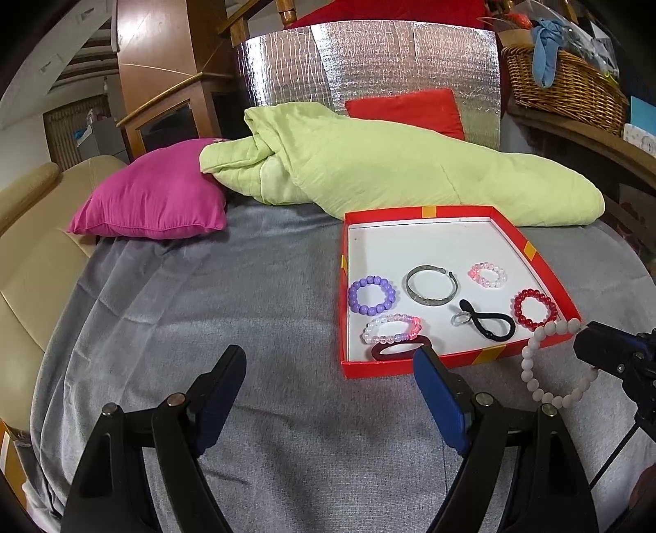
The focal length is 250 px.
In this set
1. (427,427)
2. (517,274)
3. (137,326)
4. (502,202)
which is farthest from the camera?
(502,202)

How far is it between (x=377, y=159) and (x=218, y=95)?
725mm

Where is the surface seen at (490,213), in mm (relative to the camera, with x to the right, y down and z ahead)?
(277, -116, 353)

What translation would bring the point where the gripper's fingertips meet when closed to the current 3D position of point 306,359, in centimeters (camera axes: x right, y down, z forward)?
(-2.0, 4.0, 10.4)

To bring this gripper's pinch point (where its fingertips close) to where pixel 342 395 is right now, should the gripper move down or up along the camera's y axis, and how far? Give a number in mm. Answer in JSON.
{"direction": "down", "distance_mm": 63}

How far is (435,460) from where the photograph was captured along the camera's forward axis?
140mm

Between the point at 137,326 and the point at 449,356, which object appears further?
the point at 137,326

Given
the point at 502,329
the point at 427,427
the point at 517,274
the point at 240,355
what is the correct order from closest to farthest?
the point at 240,355 < the point at 427,427 < the point at 502,329 < the point at 517,274

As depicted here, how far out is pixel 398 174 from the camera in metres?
0.356

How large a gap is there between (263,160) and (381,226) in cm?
23.4

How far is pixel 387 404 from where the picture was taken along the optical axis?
0.615 feet

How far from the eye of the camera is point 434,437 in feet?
0.508

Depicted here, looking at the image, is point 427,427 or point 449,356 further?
point 449,356

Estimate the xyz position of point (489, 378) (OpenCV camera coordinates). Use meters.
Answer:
(0.144, 0.086, 0.178)

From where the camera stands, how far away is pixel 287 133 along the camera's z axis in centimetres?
37.6

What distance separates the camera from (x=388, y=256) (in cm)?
32.9

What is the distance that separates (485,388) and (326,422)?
139mm

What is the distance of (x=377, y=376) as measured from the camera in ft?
0.682

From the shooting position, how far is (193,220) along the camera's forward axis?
40.5cm

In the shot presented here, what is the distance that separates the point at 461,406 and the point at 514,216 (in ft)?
1.379

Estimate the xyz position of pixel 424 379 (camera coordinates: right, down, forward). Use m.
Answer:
(0.042, 0.043, 0.099)

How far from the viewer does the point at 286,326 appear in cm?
26.9

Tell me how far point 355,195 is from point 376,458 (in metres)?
0.355

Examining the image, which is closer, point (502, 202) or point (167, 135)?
point (502, 202)

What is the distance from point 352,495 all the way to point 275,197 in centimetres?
43.3

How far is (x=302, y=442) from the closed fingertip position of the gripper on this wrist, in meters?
0.102

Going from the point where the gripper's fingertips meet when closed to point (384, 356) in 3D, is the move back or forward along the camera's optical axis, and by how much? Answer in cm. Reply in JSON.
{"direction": "forward", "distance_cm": 7.9}
